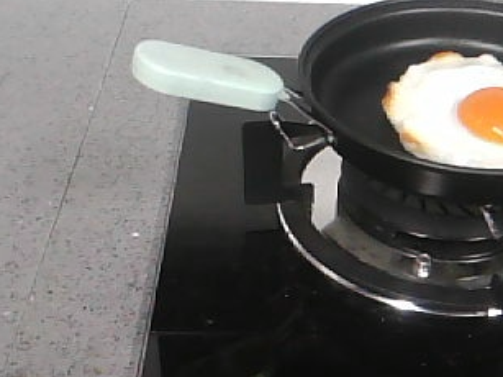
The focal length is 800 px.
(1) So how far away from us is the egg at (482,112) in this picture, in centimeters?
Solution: About 37.9 centimeters
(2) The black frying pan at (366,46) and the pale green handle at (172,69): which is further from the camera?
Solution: The black frying pan
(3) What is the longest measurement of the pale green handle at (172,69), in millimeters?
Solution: About 63 millimeters
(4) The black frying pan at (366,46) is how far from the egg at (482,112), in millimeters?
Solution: About 90 millimeters
